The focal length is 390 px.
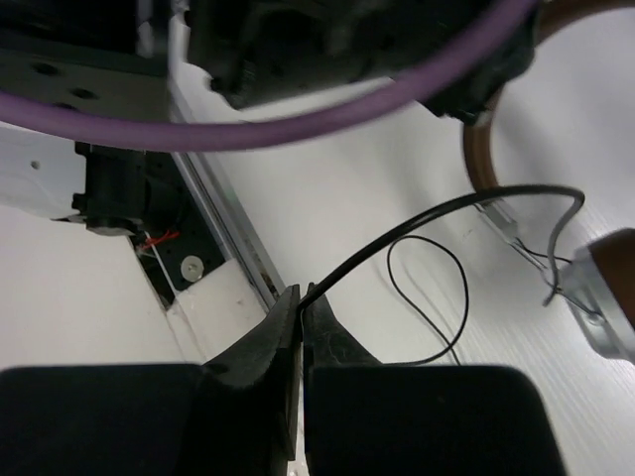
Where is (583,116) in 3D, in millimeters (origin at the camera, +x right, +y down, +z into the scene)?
(235, -111, 345)

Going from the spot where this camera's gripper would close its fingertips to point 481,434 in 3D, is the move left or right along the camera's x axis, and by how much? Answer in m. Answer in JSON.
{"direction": "right", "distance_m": 0.018}

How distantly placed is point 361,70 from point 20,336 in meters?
0.62

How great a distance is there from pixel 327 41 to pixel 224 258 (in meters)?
0.34

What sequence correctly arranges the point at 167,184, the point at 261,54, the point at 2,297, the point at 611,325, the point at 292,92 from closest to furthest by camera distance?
the point at 261,54
the point at 292,92
the point at 611,325
the point at 167,184
the point at 2,297

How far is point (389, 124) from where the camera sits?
1.312ft

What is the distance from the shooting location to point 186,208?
18.03 inches

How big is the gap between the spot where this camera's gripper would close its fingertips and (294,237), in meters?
0.28

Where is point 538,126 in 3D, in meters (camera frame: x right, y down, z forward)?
(0.200, -0.105, 0.356)

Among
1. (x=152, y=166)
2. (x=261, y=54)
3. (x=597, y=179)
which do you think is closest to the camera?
(x=261, y=54)

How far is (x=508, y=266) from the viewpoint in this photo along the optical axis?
35.4 cm

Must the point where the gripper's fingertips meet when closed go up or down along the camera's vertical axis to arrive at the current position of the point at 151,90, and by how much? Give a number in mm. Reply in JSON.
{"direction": "up", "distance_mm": 64}

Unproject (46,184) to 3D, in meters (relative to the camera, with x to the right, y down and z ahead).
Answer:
(-0.213, -0.044, 0.303)

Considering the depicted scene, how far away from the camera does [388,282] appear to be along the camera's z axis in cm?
38.8

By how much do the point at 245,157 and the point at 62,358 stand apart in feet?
1.20

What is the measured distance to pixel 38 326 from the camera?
533 mm

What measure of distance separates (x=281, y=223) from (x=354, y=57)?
29.6cm

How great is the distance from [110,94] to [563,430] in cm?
40.1

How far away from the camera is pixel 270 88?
0.14 meters

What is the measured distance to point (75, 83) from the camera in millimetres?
111

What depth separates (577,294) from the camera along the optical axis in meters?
0.22

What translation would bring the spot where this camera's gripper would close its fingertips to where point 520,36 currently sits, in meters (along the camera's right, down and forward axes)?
(0.109, -0.125, 0.050)

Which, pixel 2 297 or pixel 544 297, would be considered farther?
pixel 2 297

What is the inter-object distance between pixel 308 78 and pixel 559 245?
0.30m

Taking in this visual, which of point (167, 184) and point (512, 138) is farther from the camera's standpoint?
point (167, 184)

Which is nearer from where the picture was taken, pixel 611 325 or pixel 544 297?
pixel 611 325

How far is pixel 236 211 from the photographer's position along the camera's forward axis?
1.473 feet
